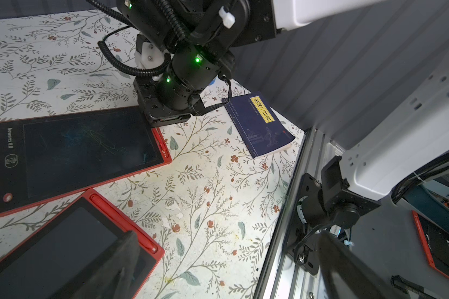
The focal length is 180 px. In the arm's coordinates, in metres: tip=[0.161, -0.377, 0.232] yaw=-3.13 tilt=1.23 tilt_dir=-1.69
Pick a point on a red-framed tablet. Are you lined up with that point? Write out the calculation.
Red-framed tablet: pixel (63, 154)
Going straight down, the gripper lands at: (169, 284)
Offset right in the picture: about -0.193 m
Offset up in the picture: about 0.146 m
Picture right, in the arm's axes = (cos(yaw), sin(yaw)) = (cos(-3.13), sin(-3.13)) = (-1.000, -0.012)
Picture up, in the arm's axes = (-sin(yaw), cos(yaw)) = (0.012, -1.000)
Move = offset right * picture right + offset up * picture up = -0.193 * (-1.000, -0.012) + 0.146 * (0.012, -1.000) = (0.195, -0.144) m
Goal = tip + move = (0.161, -0.377) + (0.195, -0.144) = (0.356, -0.521) m
Length of the move = sqrt(0.195^2 + (-0.144)^2) = 0.242 m
Lined up (within 0.02 m)? 0.242 >= 0.02, so no
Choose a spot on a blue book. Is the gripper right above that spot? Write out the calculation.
Blue book: pixel (267, 137)
Going straight down, the gripper lands at: (169, 284)
Offset right in the picture: about 0.186 m
Offset up in the picture: about 0.284 m
Picture right, in the arm's axes = (cos(yaw), sin(yaw)) = (cos(-3.13), sin(-3.13)) = (-1.000, -0.012)
Picture up, in the arm's axes = (-sin(yaw), cos(yaw)) = (0.012, -1.000)
Move = offset right * picture right + offset up * picture up = 0.186 * (-1.000, -0.012) + 0.284 * (0.012, -1.000) = (-0.183, -0.286) m
Goal = tip + move = (0.161, -0.377) + (-0.183, -0.286) = (-0.022, -0.663) m
Length of the move = sqrt((-0.183)^2 + (-0.286)^2) = 0.340 m
Lined up (within 0.02 m)? 0.340 >= 0.02, so no
